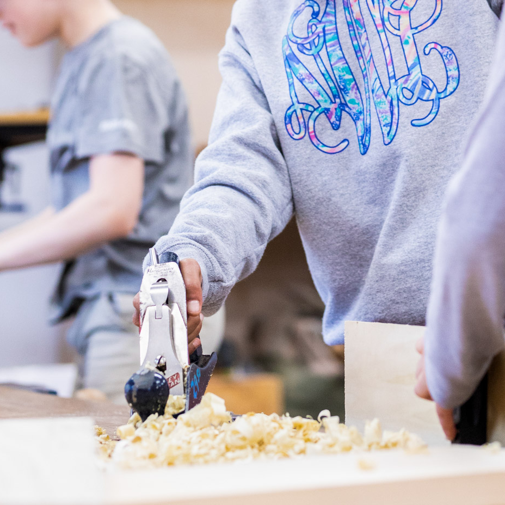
Query: Does the hand plane measure wider than 0.4 ft across?
Result: no
Query: how far away is the hand plane from the camera in this shot
No need to be exact. Reply in plain English.
Result: The distance between the camera and the hand plane comes out to 4 ft.
Query: Compute the real length of the pile of wood shavings. No need to be exact. Reply in plain English.
Result: The real-world length of the pile of wood shavings comes to approximately 1 ft.
